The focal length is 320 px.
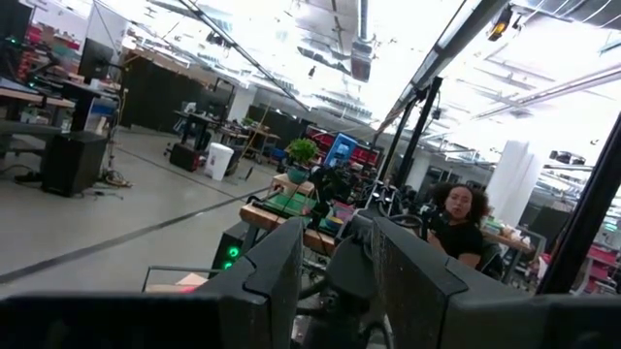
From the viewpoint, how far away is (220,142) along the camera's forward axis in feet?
19.30

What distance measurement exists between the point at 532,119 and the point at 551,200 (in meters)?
1.28

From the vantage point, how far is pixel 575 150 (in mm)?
4741

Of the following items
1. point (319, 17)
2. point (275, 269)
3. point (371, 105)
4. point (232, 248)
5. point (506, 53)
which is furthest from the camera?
point (371, 105)

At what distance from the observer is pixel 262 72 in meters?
5.66

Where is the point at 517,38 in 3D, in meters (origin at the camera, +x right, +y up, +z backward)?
(2.206, 1.492, -3.342)

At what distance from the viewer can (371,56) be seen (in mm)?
4761

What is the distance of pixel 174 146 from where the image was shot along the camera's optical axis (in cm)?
552.3

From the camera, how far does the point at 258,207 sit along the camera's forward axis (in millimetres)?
1892

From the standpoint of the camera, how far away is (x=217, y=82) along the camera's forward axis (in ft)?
18.97

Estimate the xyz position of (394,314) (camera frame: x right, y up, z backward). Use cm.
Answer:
(2.2, -3.7, -8.5)

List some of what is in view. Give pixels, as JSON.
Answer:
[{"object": "person", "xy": [466, 218]}]

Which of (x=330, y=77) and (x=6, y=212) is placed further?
(x=330, y=77)

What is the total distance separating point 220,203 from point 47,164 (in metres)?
2.05

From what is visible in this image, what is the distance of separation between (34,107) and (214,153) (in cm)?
270.7

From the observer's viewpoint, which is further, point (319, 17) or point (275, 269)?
point (319, 17)

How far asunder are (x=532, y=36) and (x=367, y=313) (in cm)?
394.9

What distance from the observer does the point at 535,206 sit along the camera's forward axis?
15.828 ft
